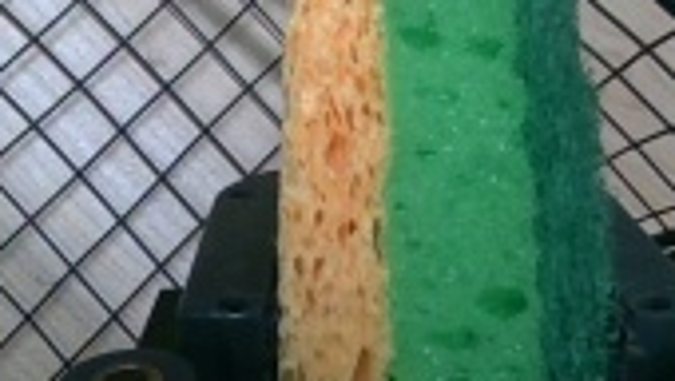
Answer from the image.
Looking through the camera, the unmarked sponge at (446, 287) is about 7.0 cm away.
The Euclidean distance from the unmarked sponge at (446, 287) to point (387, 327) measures 0.6 cm.
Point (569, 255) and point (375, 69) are 2.3 cm apart.
